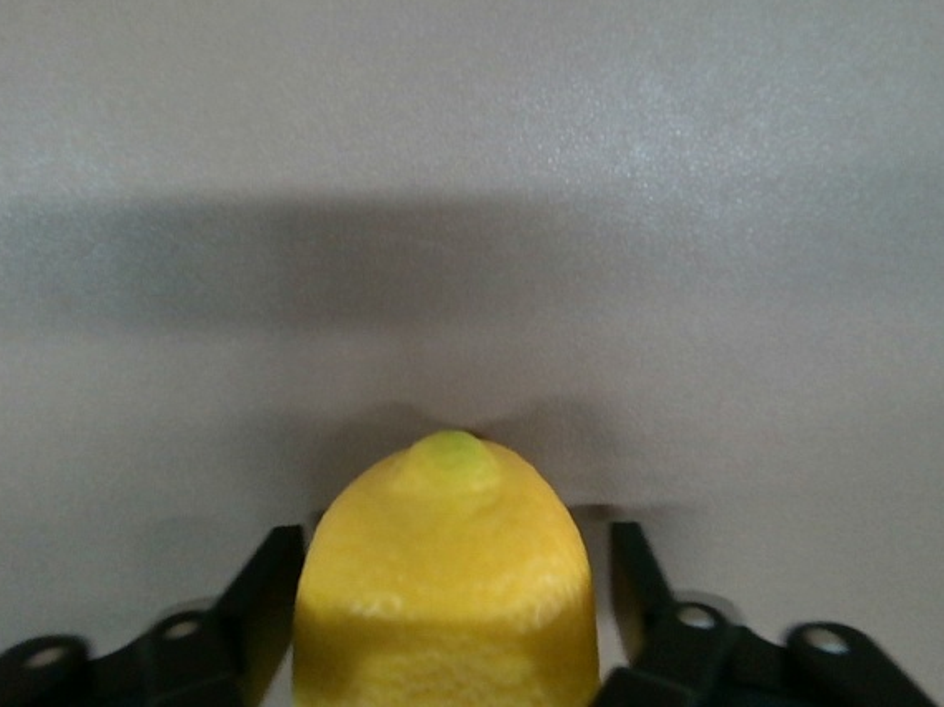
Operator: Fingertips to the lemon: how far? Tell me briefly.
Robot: About 5.0 cm straight-line.
